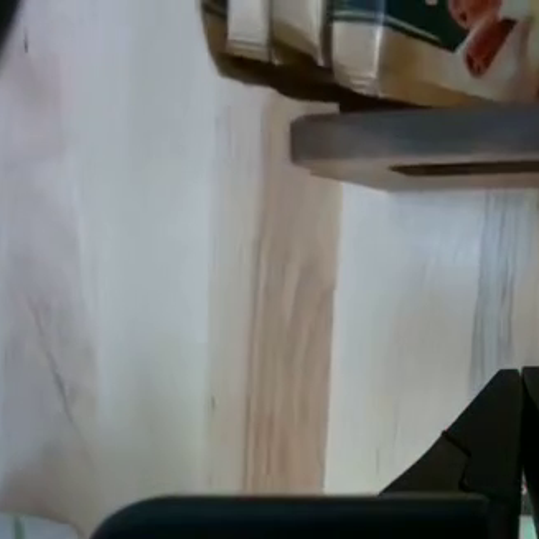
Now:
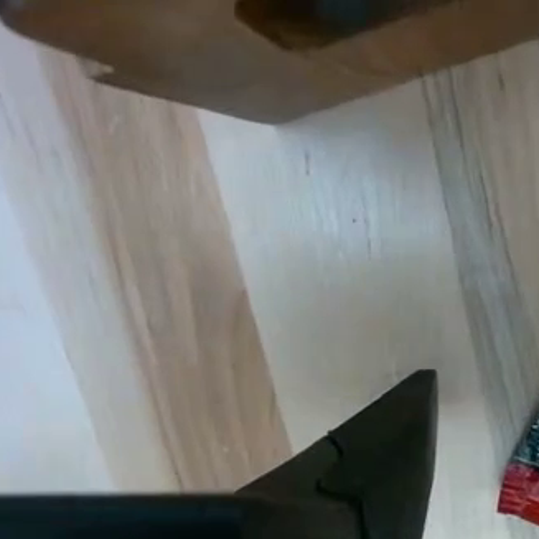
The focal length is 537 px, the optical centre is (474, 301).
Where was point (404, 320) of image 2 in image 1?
[430, 338]
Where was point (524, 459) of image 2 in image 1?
hidden
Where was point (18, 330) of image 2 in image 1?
[185, 263]
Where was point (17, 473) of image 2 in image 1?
[149, 355]
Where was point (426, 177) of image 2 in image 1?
[472, 250]
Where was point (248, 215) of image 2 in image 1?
[353, 238]
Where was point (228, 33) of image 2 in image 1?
[381, 171]
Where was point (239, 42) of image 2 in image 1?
[385, 172]
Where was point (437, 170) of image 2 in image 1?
[481, 248]
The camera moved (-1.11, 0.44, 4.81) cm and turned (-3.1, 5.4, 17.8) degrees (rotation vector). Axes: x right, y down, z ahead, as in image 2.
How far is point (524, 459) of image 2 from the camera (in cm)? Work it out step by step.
In image 1: hidden, so can't triangulate
Depth ≈ 10.9 cm
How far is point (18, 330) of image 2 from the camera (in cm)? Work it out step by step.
In image 1: (185, 263)
Lens distortion: too large to triangulate
Depth ≈ 11.5 cm
